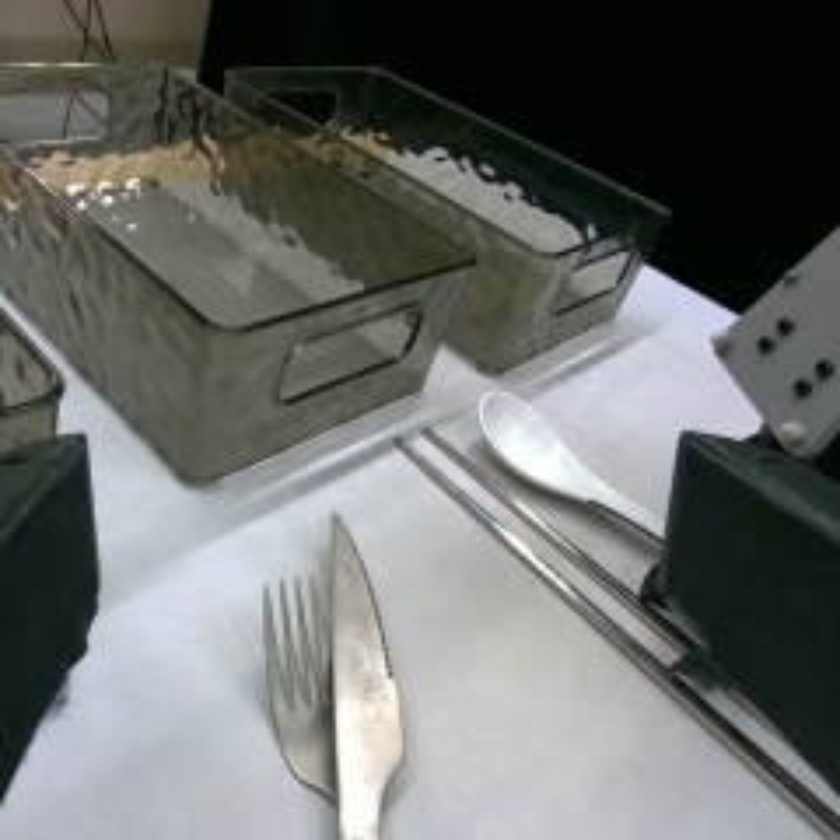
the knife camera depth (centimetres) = 23
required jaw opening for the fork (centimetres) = 2
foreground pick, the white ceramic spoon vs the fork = fork
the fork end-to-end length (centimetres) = 7
